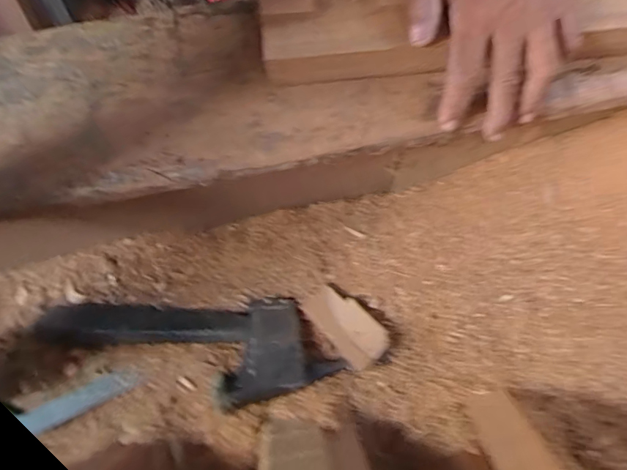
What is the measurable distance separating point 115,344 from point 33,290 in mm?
153

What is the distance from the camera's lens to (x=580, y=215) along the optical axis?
1.499ft

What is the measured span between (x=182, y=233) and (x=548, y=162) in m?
0.44

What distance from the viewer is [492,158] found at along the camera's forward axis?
49.7cm

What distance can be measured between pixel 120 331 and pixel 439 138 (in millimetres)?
436

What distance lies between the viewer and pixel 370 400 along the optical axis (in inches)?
19.69

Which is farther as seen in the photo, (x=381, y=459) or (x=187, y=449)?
(x=187, y=449)

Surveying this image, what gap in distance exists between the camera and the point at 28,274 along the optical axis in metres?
0.62

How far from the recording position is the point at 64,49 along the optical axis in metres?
0.42

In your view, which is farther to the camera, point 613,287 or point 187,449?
point 187,449

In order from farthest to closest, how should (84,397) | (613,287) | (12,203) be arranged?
(84,397) → (613,287) → (12,203)

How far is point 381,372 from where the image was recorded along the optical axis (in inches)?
19.61

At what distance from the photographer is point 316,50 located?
0.36 meters

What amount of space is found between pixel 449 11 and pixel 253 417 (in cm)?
44.9

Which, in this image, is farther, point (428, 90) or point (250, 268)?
point (250, 268)

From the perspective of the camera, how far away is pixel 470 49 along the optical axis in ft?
1.11

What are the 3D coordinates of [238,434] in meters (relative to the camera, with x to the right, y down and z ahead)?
(-0.085, 0.227, 0.505)

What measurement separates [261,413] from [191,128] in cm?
32.4

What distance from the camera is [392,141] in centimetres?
38.6

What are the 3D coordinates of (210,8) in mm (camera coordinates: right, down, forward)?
(-97, -213, 417)

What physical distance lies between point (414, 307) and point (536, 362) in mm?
132

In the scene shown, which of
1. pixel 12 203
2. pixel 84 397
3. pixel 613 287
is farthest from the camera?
pixel 84 397

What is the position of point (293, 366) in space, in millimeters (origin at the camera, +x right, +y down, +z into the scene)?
(-23, 149, 503)
